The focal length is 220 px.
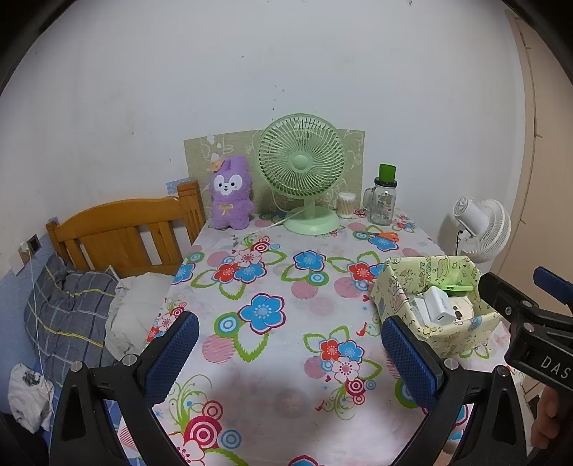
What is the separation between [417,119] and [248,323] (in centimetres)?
83.2

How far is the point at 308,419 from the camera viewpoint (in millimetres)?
218

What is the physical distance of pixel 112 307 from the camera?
1.818ft

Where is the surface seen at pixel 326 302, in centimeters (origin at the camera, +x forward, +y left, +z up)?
(39.7, -7.0, -9.6)

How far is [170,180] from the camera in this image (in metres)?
0.658

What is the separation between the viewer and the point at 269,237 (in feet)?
1.988

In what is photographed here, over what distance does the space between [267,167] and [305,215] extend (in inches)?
8.02

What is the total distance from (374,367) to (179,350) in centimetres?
28.8

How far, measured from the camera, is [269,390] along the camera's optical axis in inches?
10.14

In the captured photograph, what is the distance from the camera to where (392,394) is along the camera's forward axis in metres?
0.232

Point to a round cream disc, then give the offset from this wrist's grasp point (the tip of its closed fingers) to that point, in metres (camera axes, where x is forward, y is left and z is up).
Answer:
[462,308], offset (0.151, -0.297, -0.065)

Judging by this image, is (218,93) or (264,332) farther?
(218,93)

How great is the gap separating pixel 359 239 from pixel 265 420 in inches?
19.42

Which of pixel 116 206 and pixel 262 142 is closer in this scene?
pixel 262 142

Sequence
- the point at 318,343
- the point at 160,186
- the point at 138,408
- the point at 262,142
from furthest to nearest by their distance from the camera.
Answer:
the point at 160,186, the point at 262,142, the point at 318,343, the point at 138,408

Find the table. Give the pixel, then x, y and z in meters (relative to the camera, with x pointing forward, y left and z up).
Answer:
(272,358), at (0.303, 0.024, -0.162)

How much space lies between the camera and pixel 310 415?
0.733 feet

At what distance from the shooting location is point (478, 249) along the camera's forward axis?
0.632m

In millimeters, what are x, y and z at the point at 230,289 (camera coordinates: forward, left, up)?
(436, 120, -79)
